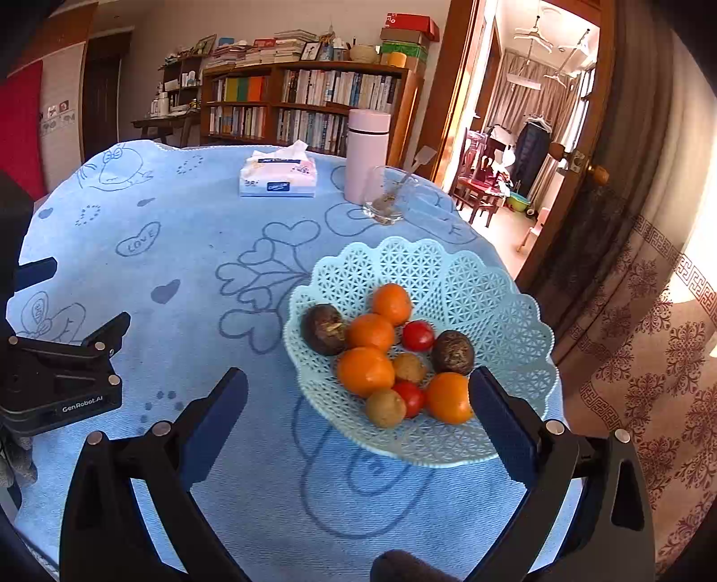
[INFO] pixel (550, 121) z-depth: 3.0 meters
[INFO] est. distance pixel (397, 65) to pixel (251, 383): 1.3 meters
[INFO] lens-to-pixel (507, 178) distance: 2.9 meters
[INFO] depth reading for pixel (283, 83): 1.3 meters
[INFO] pixel (273, 103) vs pixel (397, 65) depth delta: 0.4 meters
[INFO] pixel (531, 269) or pixel (251, 383) farther away: Pixel (531, 269)
